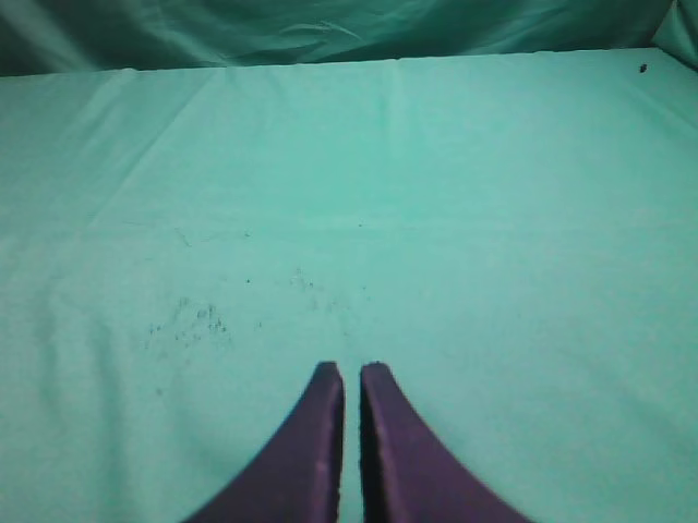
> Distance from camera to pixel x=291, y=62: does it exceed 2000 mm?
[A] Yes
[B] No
[B] No
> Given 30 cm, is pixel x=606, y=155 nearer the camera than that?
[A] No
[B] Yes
[A] No
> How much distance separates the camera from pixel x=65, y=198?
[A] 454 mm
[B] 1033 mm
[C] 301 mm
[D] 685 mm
[A] 454 mm
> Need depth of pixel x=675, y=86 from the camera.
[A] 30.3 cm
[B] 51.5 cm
[B] 51.5 cm
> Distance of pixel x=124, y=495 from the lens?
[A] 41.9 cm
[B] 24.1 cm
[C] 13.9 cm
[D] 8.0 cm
[B] 24.1 cm
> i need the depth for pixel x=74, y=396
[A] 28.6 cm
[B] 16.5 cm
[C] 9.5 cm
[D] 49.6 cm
[A] 28.6 cm
